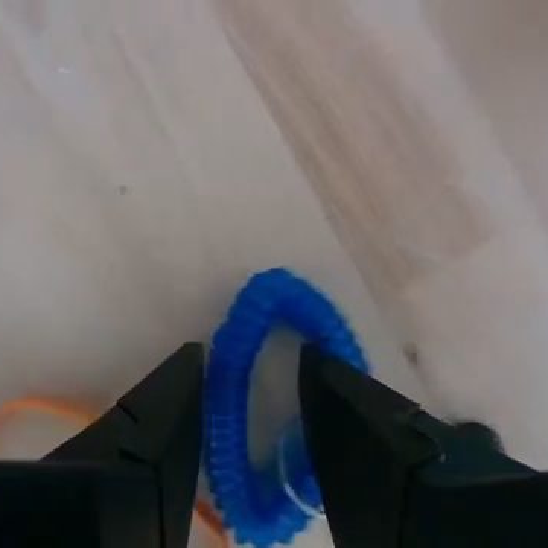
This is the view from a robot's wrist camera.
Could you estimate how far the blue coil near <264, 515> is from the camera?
approx. 11.0 centimetres

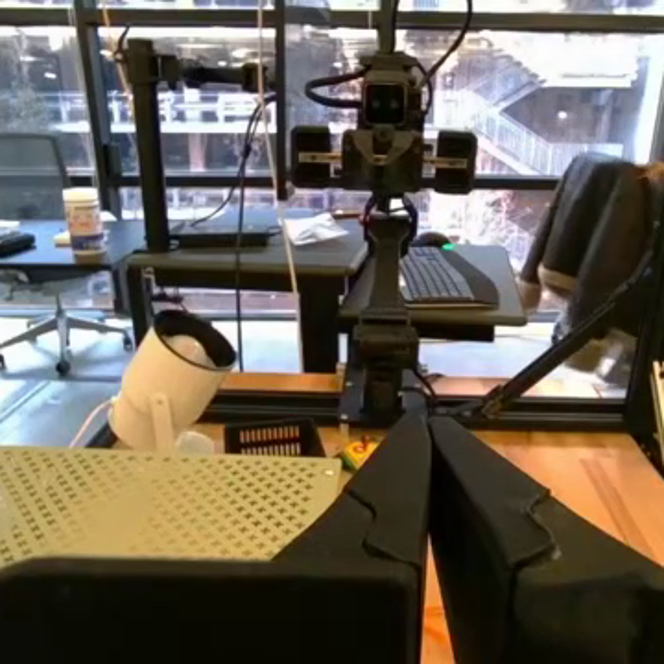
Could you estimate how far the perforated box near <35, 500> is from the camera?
approx. 44.9 centimetres

